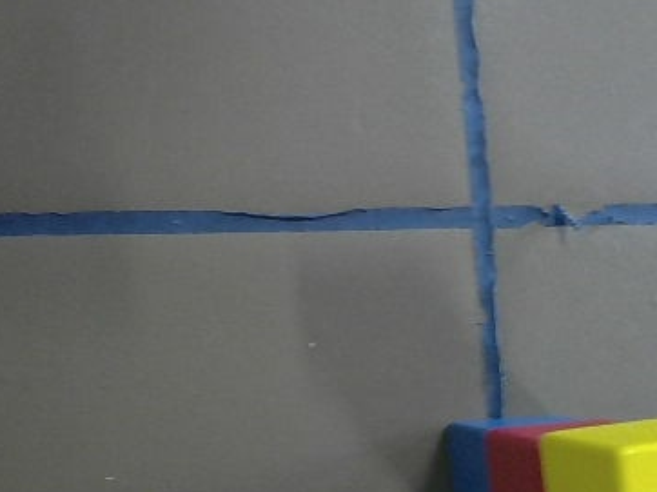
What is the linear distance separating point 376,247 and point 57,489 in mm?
166

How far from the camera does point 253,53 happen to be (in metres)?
0.373

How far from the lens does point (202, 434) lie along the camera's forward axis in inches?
13.69

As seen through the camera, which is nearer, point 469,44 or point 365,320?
point 365,320

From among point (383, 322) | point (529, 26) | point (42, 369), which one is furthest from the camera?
point (529, 26)

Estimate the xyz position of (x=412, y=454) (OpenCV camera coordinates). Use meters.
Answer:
(0.036, 0.090, 0.359)

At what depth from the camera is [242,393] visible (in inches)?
13.87

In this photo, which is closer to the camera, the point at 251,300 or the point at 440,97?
the point at 251,300

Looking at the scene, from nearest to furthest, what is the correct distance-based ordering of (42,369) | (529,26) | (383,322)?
(42,369)
(383,322)
(529,26)

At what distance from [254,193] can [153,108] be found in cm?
5.6

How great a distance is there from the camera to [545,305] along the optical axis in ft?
1.233

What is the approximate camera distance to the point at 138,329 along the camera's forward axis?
35.0 centimetres

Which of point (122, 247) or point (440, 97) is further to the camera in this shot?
point (440, 97)

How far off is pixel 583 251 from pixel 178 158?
184mm

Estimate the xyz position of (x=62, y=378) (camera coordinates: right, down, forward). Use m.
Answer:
(-0.108, 0.054, 0.343)

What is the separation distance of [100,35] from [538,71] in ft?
0.638

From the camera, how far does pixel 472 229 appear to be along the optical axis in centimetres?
37.6

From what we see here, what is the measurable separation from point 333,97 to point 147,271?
11.1 centimetres

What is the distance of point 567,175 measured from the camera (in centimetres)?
38.6

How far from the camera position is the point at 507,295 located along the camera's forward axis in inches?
14.73

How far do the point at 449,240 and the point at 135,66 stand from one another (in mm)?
155

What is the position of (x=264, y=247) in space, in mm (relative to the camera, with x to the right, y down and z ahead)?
(-28, 1, 362)

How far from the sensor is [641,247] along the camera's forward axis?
0.386 m
